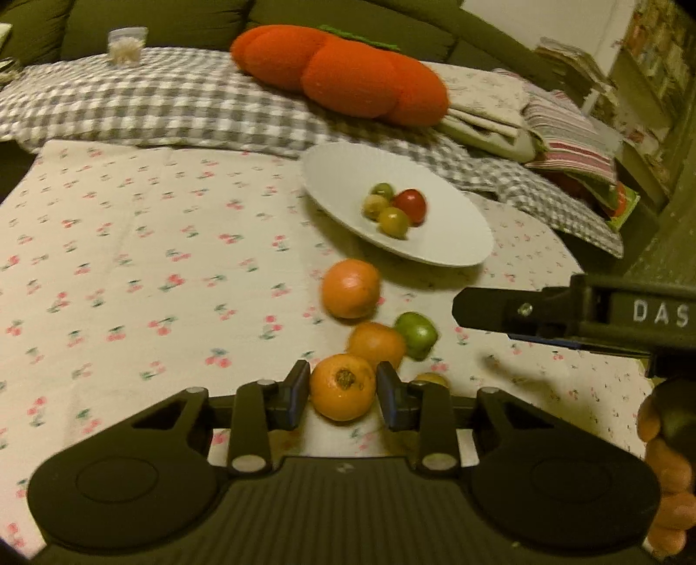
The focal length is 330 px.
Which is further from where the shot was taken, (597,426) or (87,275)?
(597,426)

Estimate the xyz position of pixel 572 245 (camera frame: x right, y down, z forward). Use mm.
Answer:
(520, -106, 597)

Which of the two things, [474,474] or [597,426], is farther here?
[597,426]

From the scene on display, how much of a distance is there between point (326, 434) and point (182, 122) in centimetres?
35.5

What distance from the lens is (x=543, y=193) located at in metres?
0.539

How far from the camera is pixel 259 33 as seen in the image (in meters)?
0.355

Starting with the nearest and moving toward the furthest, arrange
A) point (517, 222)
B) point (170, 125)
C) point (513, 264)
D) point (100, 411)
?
point (100, 411) → point (170, 125) → point (513, 264) → point (517, 222)

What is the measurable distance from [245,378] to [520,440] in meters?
0.147

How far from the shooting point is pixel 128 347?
0.156 metres

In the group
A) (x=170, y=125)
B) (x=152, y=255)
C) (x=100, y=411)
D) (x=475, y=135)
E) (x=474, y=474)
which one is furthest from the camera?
(x=475, y=135)

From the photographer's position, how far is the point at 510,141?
562mm

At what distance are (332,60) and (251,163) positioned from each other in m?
0.164

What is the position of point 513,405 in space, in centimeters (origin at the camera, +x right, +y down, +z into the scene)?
(5.0, 3.3, 8.1)

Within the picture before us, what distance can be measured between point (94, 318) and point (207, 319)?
0.255ft

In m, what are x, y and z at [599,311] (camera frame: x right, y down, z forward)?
(0.089, 0.007, 0.087)

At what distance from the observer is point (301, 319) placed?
0.212m

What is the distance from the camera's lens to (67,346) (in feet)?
0.455

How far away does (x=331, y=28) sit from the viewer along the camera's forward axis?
38.3 cm

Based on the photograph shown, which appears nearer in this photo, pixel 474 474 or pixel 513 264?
pixel 474 474

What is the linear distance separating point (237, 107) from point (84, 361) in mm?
326

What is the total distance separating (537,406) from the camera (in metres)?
0.217

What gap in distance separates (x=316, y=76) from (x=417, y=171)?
0.172m

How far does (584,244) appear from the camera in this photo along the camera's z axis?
60.6 centimetres
